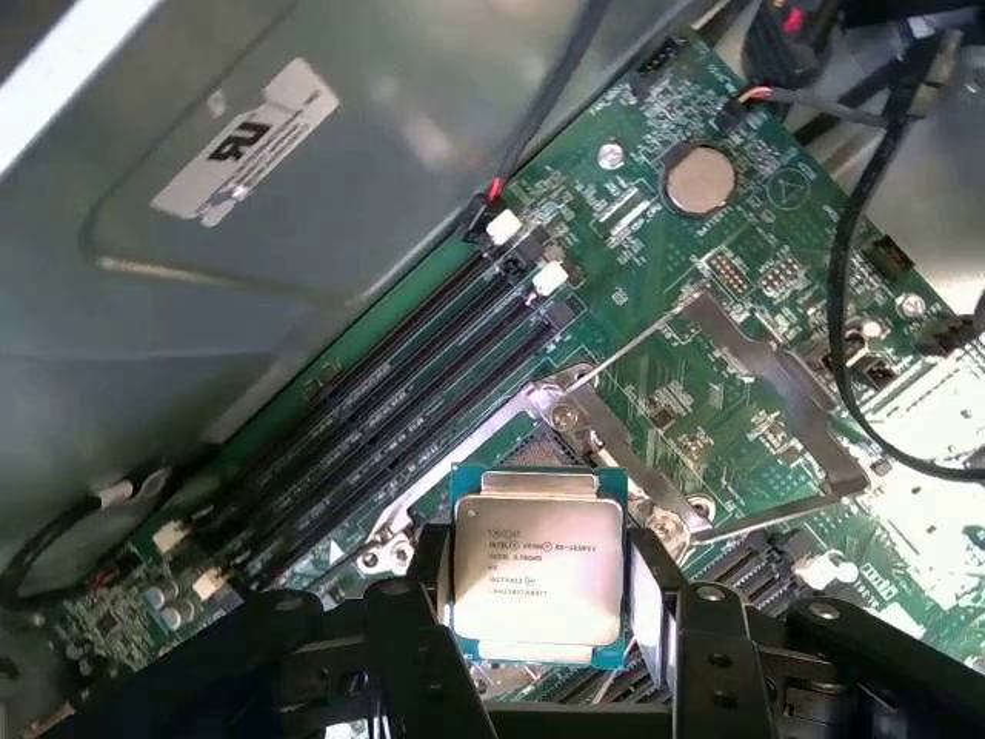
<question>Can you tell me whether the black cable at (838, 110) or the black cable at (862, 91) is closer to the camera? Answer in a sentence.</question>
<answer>Between the black cable at (838, 110) and the black cable at (862, 91), the one closer to the camera is the black cable at (838, 110).</answer>
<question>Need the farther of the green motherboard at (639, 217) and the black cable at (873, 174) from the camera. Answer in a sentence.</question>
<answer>Out of the green motherboard at (639, 217) and the black cable at (873, 174), the one further from the camera is the green motherboard.</answer>
